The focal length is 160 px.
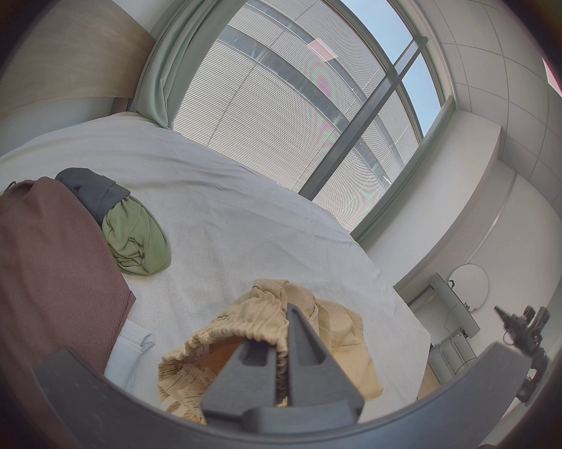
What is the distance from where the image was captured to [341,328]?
10.30 inches

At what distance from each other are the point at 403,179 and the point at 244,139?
6.228 ft

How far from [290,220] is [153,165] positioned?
0.572m

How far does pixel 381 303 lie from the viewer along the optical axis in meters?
0.568

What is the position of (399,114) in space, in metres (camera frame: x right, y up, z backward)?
(1.346, 1.245, -1.258)

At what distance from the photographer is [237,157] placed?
1.147m

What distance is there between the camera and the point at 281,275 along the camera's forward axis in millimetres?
370

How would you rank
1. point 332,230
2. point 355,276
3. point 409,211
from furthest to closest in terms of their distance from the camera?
point 409,211, point 332,230, point 355,276

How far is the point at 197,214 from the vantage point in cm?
35.4

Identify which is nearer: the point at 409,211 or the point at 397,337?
the point at 397,337

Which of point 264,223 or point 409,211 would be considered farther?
point 409,211

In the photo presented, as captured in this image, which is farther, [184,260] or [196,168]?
[196,168]

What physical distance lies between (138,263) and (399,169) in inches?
98.16

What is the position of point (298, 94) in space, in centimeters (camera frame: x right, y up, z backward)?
(14.4, 102.3, -99.7)

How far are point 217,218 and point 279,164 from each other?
3.531ft

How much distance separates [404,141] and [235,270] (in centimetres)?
231.3

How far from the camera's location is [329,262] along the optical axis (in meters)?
0.602

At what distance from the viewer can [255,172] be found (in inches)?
42.80

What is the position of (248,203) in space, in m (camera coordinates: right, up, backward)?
(-0.125, 0.079, -0.584)

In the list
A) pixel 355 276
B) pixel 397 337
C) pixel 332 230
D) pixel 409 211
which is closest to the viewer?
pixel 397 337

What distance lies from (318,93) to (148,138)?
126.4cm

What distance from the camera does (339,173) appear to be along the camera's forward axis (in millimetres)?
1473

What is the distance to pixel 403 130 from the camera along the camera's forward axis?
4.566 ft
